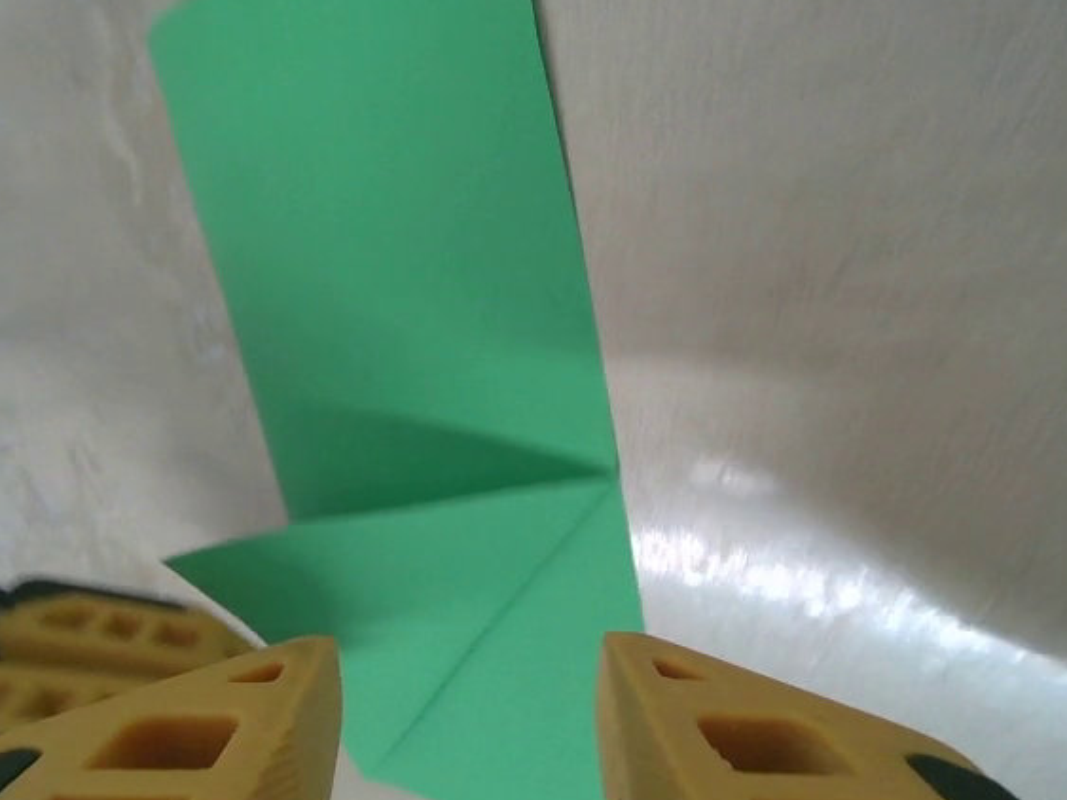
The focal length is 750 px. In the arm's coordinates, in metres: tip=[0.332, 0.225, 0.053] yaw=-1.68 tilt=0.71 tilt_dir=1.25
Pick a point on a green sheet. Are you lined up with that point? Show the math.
Green sheet: pixel (359, 95)
Spot straight below the gripper: (637, 538)
Error right in the image ≈ -0.061 m
Error up in the image ≈ 0.072 m
Image right, in the arm's axes = (cos(yaw), sin(yaw)) = (cos(-1.68), sin(-1.68)) = (-0.109, -0.994)
Image up, in the arm's axes = (-sin(yaw), cos(yaw)) = (0.994, -0.109)
Move = error right · image right + error up · image up = -0.061 · (-0.109, -0.994) + 0.072 · (0.994, -0.109) = (0.078, 0.053) m
New position = tip + move = (0.332, 0.225) + (0.078, 0.053) = (0.410, 0.278) m
Length of the move = √(0.078² + 0.053²) = 0.094 m
Lined up (within 0.02 m)? 0.094 ≥ 0.02, so no
